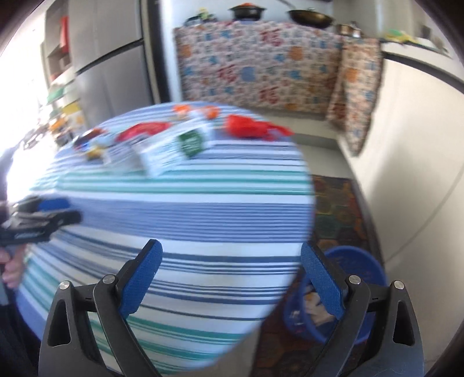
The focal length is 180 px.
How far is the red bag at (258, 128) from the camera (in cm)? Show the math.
Real span ≈ 3.4 cm
Opposite edges: (256, 139), (260, 120)
Span in pixels = √((260 − 256)² + (139 − 120)²) = 19 px
Distance = focal length × real span ÷ span in pixels = 180 × 3.4 ÷ 19 = 32.2 cm
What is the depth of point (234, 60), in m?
0.791
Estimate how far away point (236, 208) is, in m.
0.204
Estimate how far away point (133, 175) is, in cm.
25.1
